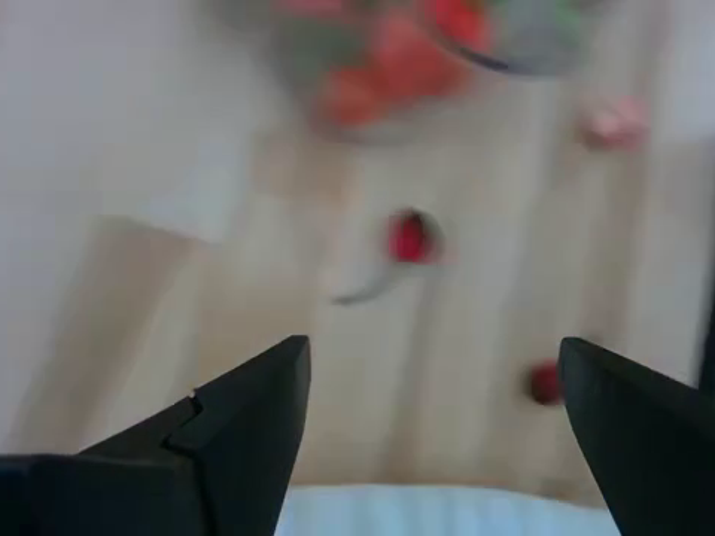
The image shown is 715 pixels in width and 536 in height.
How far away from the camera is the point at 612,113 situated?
0.236 meters

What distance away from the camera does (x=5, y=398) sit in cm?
16.7

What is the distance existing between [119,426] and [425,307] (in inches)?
5.05

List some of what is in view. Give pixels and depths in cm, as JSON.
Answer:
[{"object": "loose cherry", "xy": [411, 240], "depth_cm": 20.0}]

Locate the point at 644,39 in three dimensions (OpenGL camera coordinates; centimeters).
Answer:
(16.7, 13.3, -26.8)

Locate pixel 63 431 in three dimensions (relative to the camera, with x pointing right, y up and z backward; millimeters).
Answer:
(-101, -56, -172)

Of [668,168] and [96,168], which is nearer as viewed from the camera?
[96,168]

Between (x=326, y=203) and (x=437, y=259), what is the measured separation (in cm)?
5.7

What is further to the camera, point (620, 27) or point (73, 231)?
point (620, 27)

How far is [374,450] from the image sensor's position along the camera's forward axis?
0.207 metres

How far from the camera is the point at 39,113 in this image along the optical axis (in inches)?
6.79

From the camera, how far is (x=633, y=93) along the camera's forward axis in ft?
0.864

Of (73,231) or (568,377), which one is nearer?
(568,377)

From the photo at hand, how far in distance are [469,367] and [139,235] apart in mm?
150

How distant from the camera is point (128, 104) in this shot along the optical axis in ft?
0.595

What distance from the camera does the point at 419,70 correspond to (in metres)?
0.185

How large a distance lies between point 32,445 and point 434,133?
7.75 inches

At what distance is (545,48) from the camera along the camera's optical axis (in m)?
0.244
